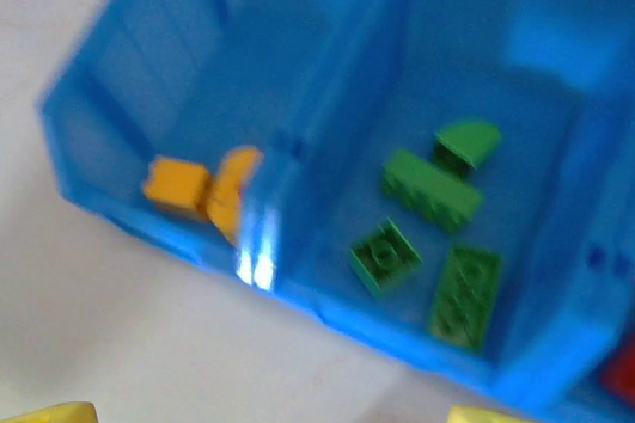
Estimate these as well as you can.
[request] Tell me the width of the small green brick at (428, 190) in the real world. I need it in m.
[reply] 0.030 meters.
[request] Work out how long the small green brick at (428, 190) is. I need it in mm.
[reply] 63 millimeters.
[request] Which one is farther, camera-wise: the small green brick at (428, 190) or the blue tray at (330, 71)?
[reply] The small green brick.
